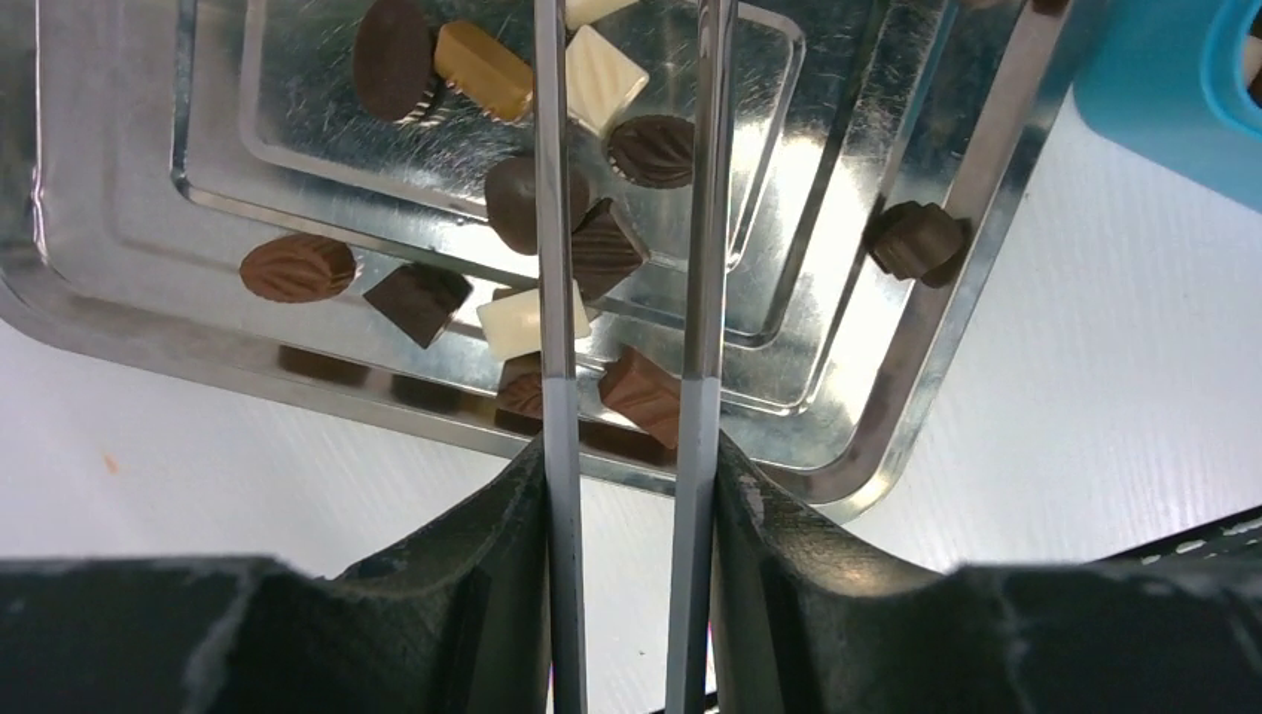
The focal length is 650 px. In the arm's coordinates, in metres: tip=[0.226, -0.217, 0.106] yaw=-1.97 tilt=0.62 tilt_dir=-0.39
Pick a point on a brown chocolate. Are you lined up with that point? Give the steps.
Brown chocolate: at (637, 386)
Going straight down, the gripper lands at: (636, 347)
Error right in the picture ≈ 0.001 m
Error up in the picture ≈ -0.012 m
Picture right, in the arm's axes = (cos(yaw), sin(yaw)) = (cos(-1.97), sin(-1.97)) = (-0.389, -0.921)
Picture up, in the arm's axes = (-sin(yaw), cos(yaw)) = (0.921, -0.389)
Move = error right · picture right + error up · picture up = 0.001 · (-0.389, -0.921) + (-0.012) · (0.921, -0.389) = (-0.011, 0.004) m
New position = tip + move = (0.226, -0.217) + (-0.011, 0.004) = (0.215, -0.213) m
Distance to move = √((-0.011)² + 0.004²) = 0.012 m
Lined up (within 0.02 m)? 0.012 < 0.02, so yes
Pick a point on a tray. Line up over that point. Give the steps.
Tray: at (198, 170)
Going straight down, the gripper lands at: (636, 347)
Error right in the picture ≈ -0.152 m
Error up in the picture ≈ 0.064 m
Picture right, in the arm's axes = (cos(yaw), sin(yaw)) = (cos(-1.97), sin(-1.97)) = (-0.389, -0.921)
Picture up, in the arm's axes = (-sin(yaw), cos(yaw)) = (0.921, -0.389)
Move = error right · picture right + error up · picture up = -0.152 · (-0.389, -0.921) + 0.064 · (0.921, -0.389) = (0.118, 0.115) m
New position = tip + move = (0.226, -0.217) + (0.118, 0.115) = (0.344, -0.102) m
Distance to move = √(0.118² + 0.115²) = 0.165 m
Lined up already (within 0.02 m)? 0.165 ≥ 0.02, so no
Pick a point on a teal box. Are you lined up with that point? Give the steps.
Teal box: at (1167, 103)
Going straight down, the gripper lands at: (636, 347)
Error right in the picture ≈ 0.154 m
Error up in the picture ≈ 0.079 m
Picture right, in the arm's axes = (cos(yaw), sin(yaw)) = (cos(-1.97), sin(-1.97)) = (-0.389, -0.921)
Picture up, in the arm's axes = (-sin(yaw), cos(yaw)) = (0.921, -0.389)
Move = error right · picture right + error up · picture up = 0.154 · (-0.389, -0.921) + 0.079 · (0.921, -0.389) = (0.013, -0.173) m
New position = tip + move = (0.226, -0.217) + (0.013, -0.173) = (0.239, -0.390) m
Distance to move = √(0.013² + (-0.173)²) = 0.173 m
Lined up (within 0.02 m)? 0.173 ≥ 0.02, so no
